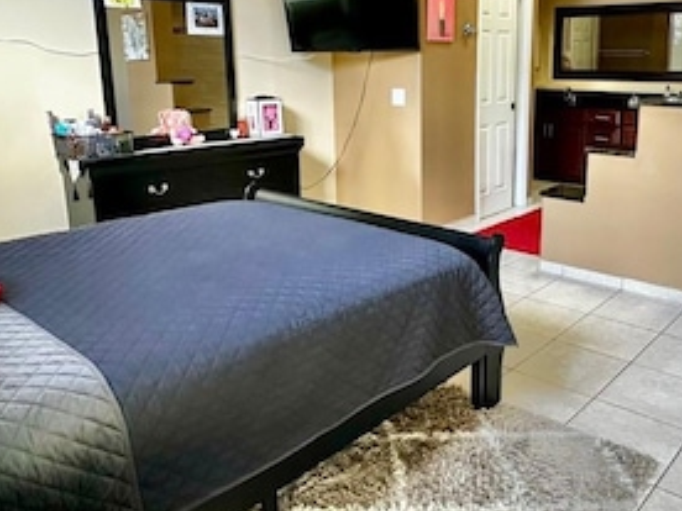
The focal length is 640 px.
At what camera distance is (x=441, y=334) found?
7.10ft

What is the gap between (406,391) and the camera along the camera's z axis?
2.17 m

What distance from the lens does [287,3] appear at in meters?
4.23

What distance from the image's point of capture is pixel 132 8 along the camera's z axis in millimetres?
3781

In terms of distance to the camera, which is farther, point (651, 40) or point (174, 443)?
point (651, 40)

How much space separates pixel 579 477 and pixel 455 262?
818mm

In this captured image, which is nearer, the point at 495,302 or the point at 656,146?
the point at 495,302

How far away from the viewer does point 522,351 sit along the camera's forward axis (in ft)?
9.64

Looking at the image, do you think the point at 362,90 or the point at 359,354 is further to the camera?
the point at 362,90

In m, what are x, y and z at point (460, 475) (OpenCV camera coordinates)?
(0.42, 0.72, 2.15)

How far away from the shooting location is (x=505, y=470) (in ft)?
7.06

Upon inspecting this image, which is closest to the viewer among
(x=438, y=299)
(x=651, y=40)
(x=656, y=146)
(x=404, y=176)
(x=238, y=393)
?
(x=238, y=393)

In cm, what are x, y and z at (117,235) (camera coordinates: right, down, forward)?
(-82, -9, 260)

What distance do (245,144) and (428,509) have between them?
264 centimetres

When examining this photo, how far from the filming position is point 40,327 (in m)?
1.80

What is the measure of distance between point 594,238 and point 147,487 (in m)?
2.89

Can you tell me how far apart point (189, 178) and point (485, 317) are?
2181mm

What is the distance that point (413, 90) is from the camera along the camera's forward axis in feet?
14.0

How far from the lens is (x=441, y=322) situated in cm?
216

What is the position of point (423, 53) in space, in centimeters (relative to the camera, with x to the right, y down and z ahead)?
(59, -138, 417)

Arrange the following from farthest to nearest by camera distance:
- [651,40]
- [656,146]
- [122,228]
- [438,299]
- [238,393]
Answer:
[651,40]
[656,146]
[122,228]
[438,299]
[238,393]

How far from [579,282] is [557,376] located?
1193mm

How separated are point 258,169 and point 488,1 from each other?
88.3 inches
